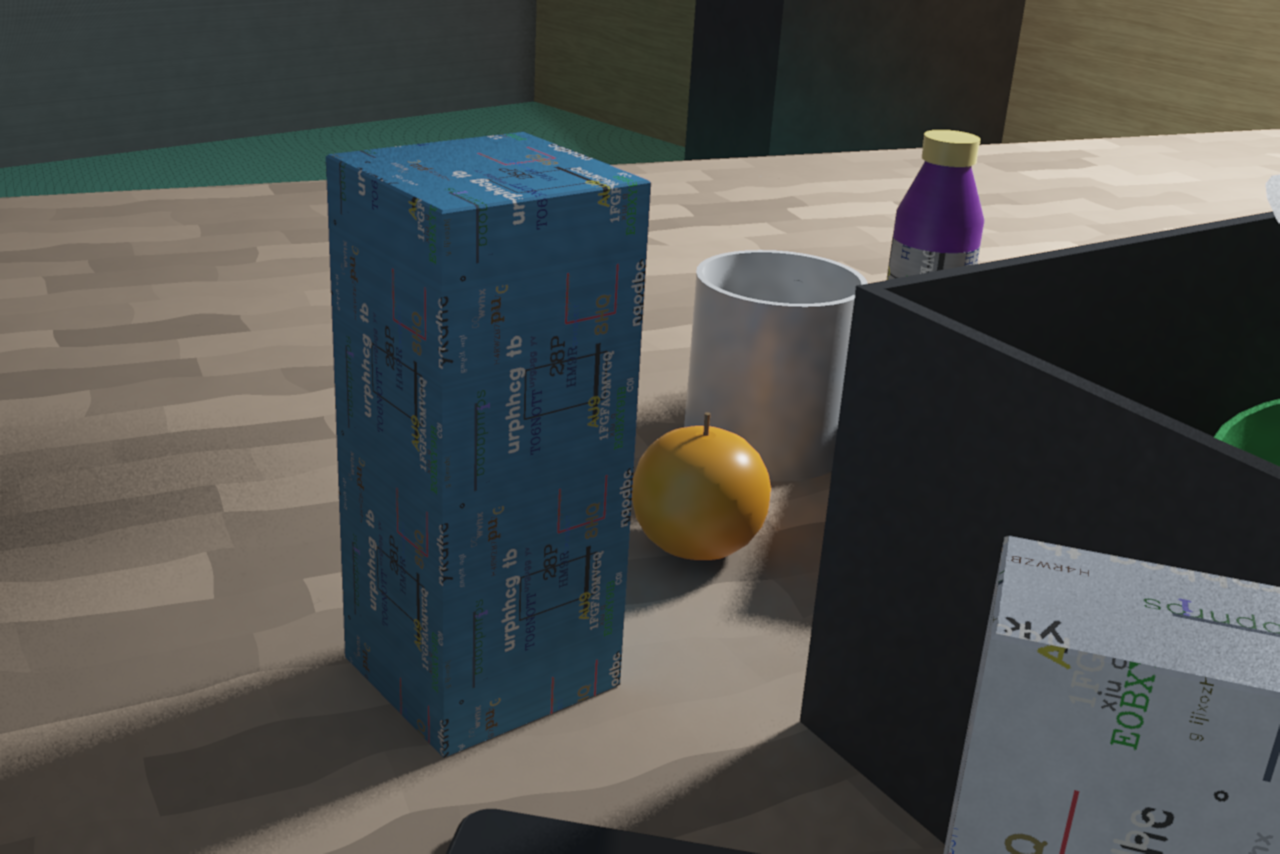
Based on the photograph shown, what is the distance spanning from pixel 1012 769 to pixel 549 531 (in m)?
0.249

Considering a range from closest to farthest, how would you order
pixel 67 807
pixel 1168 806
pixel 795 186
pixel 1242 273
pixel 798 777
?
pixel 1168 806
pixel 67 807
pixel 798 777
pixel 1242 273
pixel 795 186

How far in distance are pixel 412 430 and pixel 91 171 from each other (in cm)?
351.0

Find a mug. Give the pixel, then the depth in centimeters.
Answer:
(772, 354), 66.0 centimeters

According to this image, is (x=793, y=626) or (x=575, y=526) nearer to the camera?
(x=575, y=526)

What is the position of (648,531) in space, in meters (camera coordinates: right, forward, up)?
(0.004, 0.600, -0.045)

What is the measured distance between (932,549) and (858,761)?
0.316ft

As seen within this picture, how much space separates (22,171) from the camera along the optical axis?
3.571 meters

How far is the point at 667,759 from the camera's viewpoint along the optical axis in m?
0.486

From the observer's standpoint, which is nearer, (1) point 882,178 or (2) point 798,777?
(2) point 798,777

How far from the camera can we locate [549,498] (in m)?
0.465

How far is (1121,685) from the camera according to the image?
0.754 ft

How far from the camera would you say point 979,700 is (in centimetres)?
23.9

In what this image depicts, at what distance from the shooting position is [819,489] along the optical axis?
68.3 cm

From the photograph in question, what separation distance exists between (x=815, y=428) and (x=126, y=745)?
351mm

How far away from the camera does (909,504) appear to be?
43.8 cm

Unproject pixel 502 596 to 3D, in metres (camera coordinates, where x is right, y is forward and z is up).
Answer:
(-0.047, 0.468, -0.057)

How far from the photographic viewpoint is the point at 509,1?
177.05 inches
